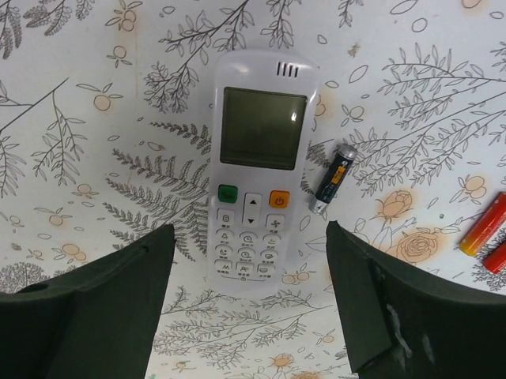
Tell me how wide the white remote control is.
1.8 inches.

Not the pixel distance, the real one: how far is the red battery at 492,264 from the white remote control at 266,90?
7.4 inches.

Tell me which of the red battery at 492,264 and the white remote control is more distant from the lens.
The red battery.

